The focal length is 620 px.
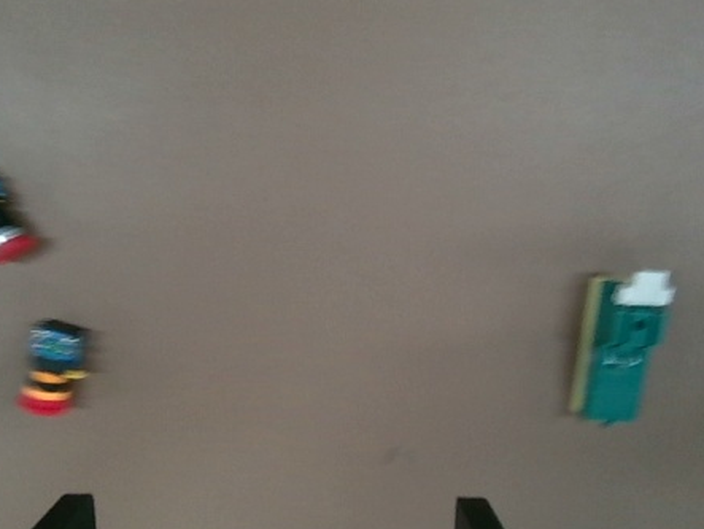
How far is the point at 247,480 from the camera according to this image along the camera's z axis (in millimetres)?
545

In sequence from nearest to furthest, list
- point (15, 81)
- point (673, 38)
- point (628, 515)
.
1. point (15, 81)
2. point (673, 38)
3. point (628, 515)

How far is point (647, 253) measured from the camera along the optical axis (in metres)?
0.54

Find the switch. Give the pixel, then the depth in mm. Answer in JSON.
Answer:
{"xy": [622, 345], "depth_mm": 505}

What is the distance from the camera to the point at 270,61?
0.49 meters

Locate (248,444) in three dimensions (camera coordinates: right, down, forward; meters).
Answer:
(-0.093, 0.161, 0.539)

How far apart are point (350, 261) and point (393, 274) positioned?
0.125ft

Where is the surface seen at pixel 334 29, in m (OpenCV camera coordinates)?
(-0.014, -0.184, 0.492)

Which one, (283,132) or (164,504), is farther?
(164,504)

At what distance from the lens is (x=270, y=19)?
1.597 ft

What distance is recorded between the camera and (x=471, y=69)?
19.89 inches

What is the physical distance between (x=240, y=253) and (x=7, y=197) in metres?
0.20

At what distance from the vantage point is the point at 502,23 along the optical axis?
502 mm

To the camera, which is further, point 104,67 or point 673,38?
point 673,38

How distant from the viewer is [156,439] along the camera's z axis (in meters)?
0.53

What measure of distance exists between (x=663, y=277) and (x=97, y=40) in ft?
1.57

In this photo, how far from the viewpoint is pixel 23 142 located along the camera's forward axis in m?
0.48

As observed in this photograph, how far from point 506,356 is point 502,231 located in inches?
4.34
